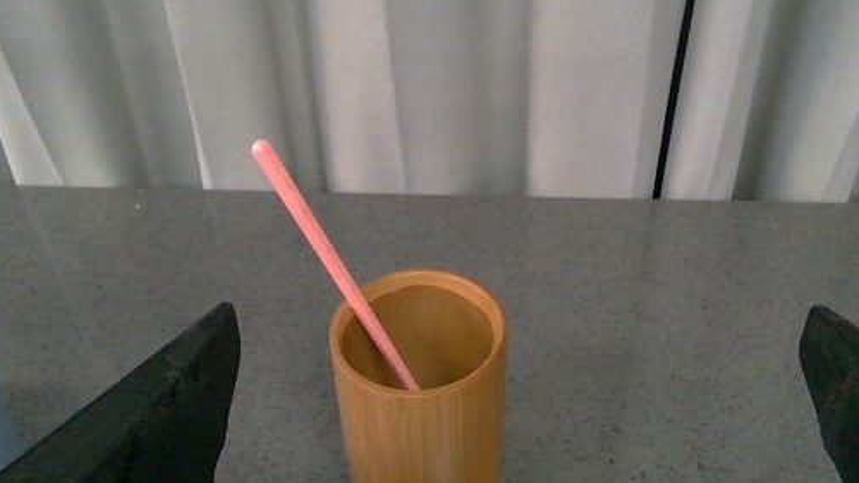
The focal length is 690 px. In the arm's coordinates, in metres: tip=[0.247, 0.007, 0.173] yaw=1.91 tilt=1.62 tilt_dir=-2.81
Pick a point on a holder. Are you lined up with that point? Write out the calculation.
Holder: at (418, 425)
Spot straight below the gripper: below the picture
Gap right in the picture ≈ -0.026 m
Gap up in the picture ≈ 0.127 m
Picture right, in the arm's axes = (cos(yaw), sin(yaw)) = (cos(1.91), sin(1.91)) = (-0.333, 0.943)
Picture up, in the arm's axes = (-sin(yaw), cos(yaw)) = (-0.943, -0.333)
Move = gap right × picture right + gap up × picture up = -0.026 × (-0.333, 0.943) + 0.127 × (-0.943, -0.333) = (-0.111, -0.067) m
Target = tip + move = (0.247, 0.007) + (-0.111, -0.067) = (0.136, -0.060) m
Length of the move = √((-0.111)² + (-0.067)²) = 0.130 m
Lined up (within 0.02 m)? 0.130 ≥ 0.02, so no
